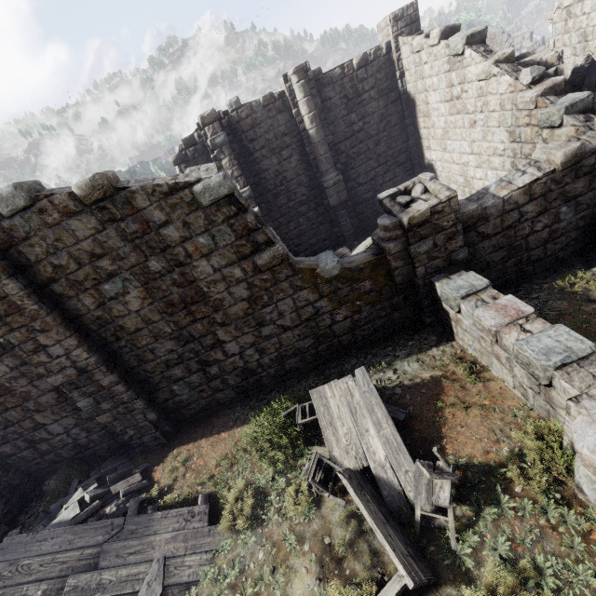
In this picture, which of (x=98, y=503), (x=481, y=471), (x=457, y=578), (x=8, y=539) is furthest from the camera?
(x=98, y=503)

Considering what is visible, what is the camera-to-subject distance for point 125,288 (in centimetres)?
690

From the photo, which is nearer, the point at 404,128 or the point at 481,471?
the point at 481,471

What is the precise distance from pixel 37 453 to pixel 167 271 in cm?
747

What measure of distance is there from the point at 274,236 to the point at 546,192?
22.3 feet

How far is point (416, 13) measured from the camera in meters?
12.5

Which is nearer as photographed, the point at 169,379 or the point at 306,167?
the point at 169,379

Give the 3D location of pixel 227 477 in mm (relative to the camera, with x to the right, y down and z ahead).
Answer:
(-1633, 4164, 6922)

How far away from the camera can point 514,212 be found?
296 inches

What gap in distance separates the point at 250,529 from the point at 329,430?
237 centimetres

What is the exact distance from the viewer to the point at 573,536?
404 cm

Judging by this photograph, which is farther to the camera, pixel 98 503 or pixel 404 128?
pixel 404 128

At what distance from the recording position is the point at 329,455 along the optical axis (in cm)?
604

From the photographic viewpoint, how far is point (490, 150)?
34.4 feet

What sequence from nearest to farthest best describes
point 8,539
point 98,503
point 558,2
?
1. point 8,539
2. point 98,503
3. point 558,2

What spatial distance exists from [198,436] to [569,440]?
8.22 metres

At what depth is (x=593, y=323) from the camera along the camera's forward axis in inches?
256

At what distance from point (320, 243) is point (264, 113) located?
6955 mm

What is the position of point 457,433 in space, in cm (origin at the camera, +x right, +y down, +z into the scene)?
(309, 262, 576)

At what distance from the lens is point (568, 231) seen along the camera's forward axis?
802cm

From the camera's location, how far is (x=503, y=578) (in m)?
3.81

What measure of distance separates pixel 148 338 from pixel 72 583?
4.67 meters

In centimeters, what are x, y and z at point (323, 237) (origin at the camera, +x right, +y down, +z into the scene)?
(145, -346, 1692)
